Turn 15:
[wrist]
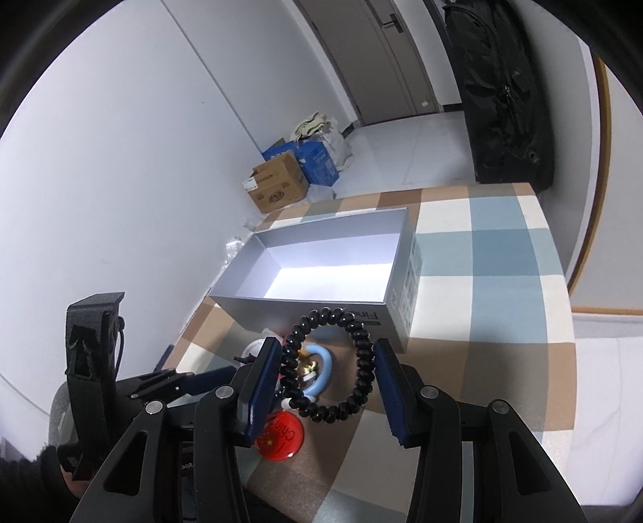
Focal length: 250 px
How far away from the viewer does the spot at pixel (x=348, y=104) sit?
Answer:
205.9 cm.
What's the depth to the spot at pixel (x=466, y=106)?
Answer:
31.7 cm.
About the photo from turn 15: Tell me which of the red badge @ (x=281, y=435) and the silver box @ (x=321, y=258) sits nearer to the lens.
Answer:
The red badge.
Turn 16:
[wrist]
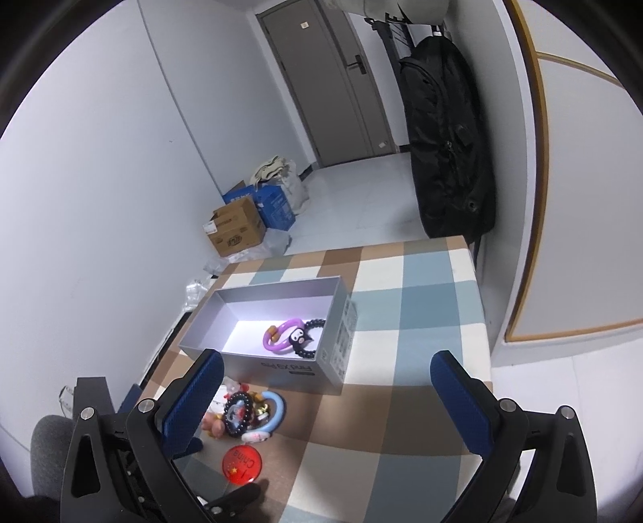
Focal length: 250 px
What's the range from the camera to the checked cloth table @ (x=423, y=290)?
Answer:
27.1 cm.
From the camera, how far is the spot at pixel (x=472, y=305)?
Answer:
22.6 cm.
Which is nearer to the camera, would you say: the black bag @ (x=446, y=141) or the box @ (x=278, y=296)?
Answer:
The box.
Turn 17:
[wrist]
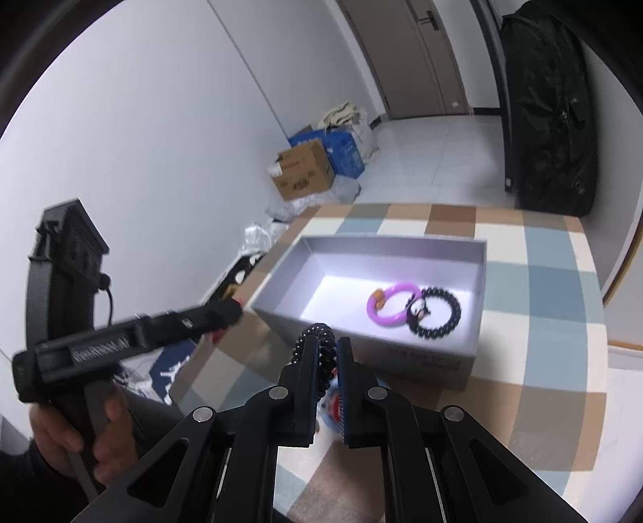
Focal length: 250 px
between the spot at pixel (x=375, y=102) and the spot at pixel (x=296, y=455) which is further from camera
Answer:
The spot at pixel (x=375, y=102).
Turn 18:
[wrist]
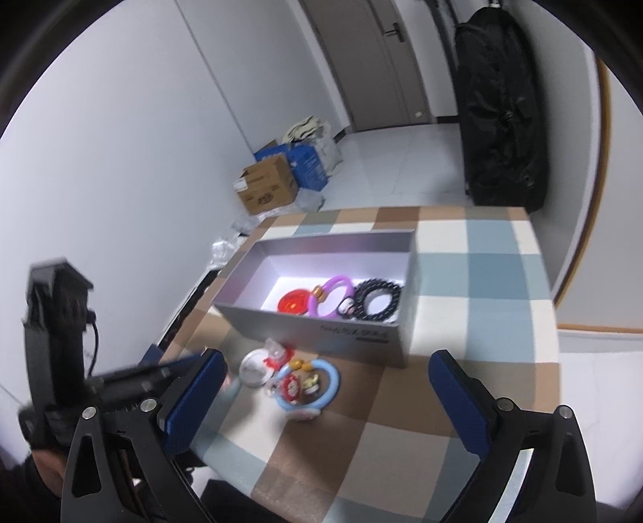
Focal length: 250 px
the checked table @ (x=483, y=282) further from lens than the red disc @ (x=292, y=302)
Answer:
No.
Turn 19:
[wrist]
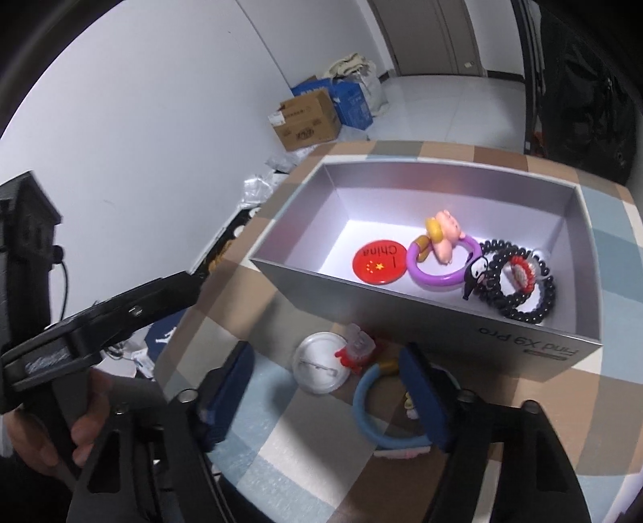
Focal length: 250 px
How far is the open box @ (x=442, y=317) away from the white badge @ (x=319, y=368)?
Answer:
9.0 cm.
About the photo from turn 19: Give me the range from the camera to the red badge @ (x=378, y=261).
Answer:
17.5 cm.
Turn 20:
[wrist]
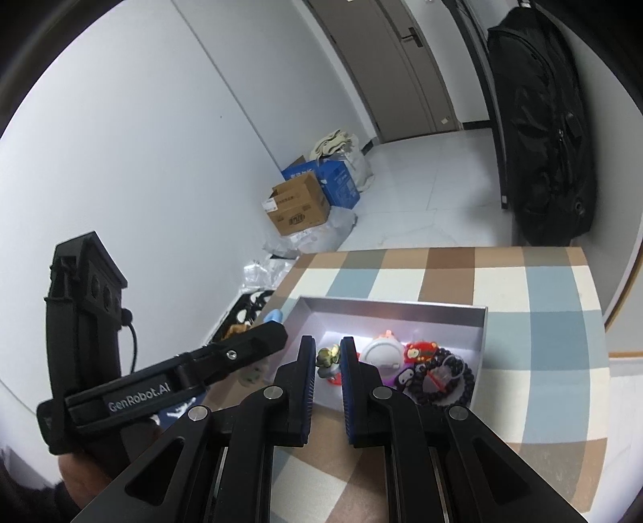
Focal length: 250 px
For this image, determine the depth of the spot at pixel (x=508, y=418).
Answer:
13.1 cm.
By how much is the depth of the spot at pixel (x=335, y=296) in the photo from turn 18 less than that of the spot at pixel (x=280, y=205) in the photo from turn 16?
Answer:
118.4 cm.
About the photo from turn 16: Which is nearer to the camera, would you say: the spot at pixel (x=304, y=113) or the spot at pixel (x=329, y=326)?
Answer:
The spot at pixel (x=329, y=326).
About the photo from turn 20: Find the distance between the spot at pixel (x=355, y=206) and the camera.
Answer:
144.1 cm.
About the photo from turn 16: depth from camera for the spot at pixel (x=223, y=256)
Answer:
125.0 cm.
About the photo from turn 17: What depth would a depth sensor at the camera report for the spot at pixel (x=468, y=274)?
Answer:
18.9 cm.
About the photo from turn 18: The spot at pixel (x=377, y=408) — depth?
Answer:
16.7 cm.
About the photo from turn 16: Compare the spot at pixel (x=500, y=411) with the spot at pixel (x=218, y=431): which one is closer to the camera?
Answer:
The spot at pixel (x=500, y=411).
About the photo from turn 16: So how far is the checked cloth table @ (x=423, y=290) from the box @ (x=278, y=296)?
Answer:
16.7 cm.
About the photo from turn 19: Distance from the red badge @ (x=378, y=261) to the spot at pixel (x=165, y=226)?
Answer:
91.8 cm.
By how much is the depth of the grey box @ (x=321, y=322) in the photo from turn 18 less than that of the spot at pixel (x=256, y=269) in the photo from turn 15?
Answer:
11.6 cm.
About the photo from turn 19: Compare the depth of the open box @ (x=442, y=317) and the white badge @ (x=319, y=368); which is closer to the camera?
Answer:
The open box.
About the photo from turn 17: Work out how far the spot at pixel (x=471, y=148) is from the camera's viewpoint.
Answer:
120.9 cm.
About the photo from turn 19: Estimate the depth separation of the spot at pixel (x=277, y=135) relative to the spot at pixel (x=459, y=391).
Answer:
99.2 cm.
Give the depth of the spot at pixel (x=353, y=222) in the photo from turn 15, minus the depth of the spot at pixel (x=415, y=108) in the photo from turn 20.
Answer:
-159.4 cm.
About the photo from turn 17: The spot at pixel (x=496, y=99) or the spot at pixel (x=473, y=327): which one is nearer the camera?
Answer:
The spot at pixel (x=473, y=327).
